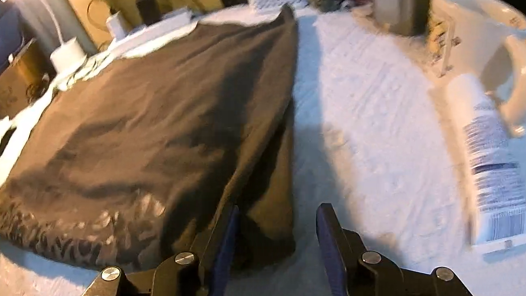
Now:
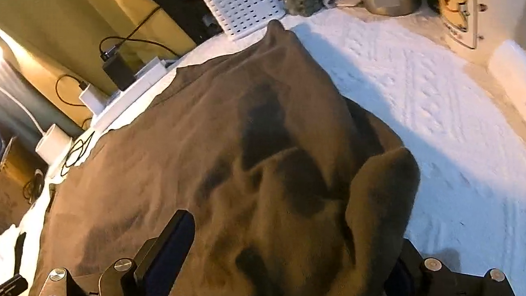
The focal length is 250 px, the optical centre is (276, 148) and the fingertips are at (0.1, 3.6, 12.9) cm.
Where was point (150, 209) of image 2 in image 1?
[133, 118]
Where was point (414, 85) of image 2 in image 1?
[375, 89]
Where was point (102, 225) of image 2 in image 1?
[88, 124]
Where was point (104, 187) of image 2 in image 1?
[101, 99]
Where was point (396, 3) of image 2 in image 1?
[396, 23]
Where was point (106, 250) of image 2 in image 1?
[87, 143]
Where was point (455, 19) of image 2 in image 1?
[433, 48]
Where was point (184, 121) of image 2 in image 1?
[184, 64]
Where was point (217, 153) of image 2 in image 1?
[196, 91]
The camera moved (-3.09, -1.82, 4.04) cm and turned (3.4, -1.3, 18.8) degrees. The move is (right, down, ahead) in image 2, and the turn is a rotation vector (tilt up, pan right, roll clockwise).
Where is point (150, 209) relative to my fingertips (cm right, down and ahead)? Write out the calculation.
Match in image 1: (133, 118)
Lens distortion: too large to triangulate
Depth by eye ≈ 18.0 cm
Right of the camera ≈ -10.3 cm
Down from the camera ≈ 5.0 cm
From the fingertips = (right, down, depth) − fingertips = (-10.3, 5.0, 18.0) − (0.1, 3.6, 12.9) = (-10.4, 1.4, 5.1) cm
Is that point where the fingertips would close? no
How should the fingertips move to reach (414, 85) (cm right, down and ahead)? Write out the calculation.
Match in image 1: (375, 89)
Lens distortion: too large to triangulate
Depth by eye ≈ 16.0 cm
Right of the camera ≈ 10.2 cm
Down from the camera ≈ -4.6 cm
From the fingertips = (right, down, depth) − fingertips = (10.2, -4.6, 16.0) − (0.1, 3.6, 12.9) = (10.1, -8.2, 3.1) cm
Is that point where the fingertips would close? no
